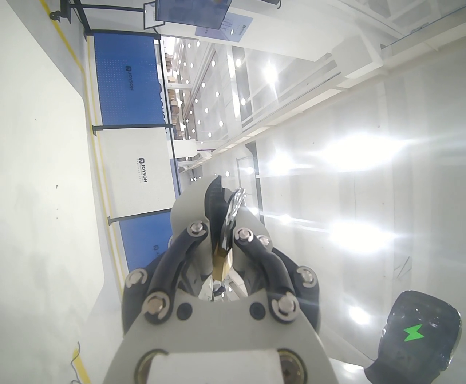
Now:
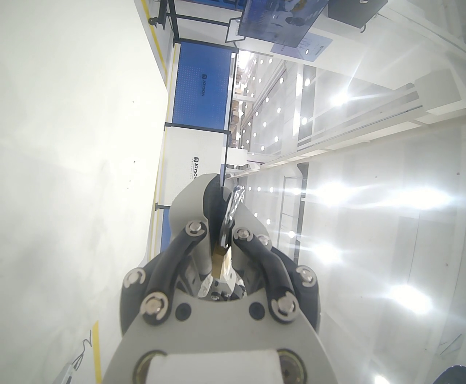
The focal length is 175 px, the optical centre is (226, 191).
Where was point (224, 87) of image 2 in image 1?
[154, 77]
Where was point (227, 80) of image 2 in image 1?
[155, 69]
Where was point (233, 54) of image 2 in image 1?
[155, 41]
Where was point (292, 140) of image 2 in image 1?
[236, 122]
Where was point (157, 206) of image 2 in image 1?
[111, 220]
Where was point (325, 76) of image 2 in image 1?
[253, 55]
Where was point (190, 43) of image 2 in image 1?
[104, 33]
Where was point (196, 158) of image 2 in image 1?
[141, 159]
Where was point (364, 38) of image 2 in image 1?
[281, 13]
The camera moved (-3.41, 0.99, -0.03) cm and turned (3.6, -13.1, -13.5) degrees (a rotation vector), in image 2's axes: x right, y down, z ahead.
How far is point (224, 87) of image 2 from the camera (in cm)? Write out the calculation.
Match in image 1: (154, 77)
Lens distortion: too large to triangulate
Depth: about 305.6 cm
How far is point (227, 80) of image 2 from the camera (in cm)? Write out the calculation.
Match in image 1: (155, 69)
Lens distortion: too large to triangulate
Depth: about 305.4 cm
